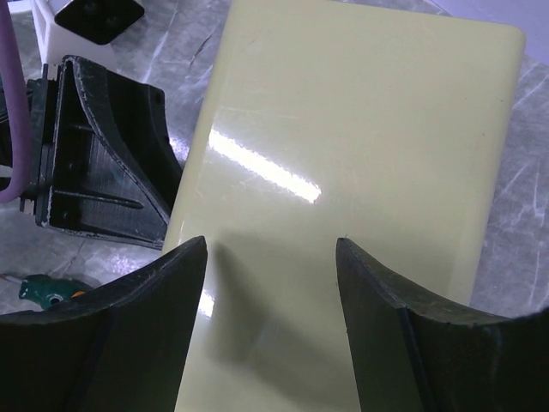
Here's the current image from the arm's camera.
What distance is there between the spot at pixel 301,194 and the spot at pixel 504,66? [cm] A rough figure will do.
Somewhere around 11 cm.
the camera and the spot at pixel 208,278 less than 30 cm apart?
yep
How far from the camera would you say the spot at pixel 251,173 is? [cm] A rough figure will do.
The depth is 16 cm.
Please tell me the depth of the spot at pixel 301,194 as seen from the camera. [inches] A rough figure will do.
6 in, roughly.
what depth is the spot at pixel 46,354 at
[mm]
52 mm.
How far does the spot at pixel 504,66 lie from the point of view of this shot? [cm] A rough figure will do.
Roughly 15 cm from the viewpoint.
